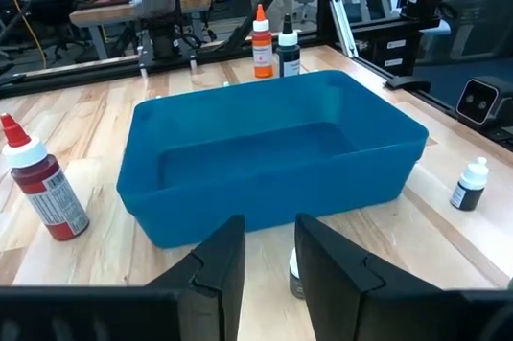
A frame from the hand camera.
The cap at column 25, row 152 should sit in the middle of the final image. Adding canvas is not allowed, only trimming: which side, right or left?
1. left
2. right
2
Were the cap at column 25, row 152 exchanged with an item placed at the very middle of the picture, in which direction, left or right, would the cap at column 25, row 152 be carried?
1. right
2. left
1
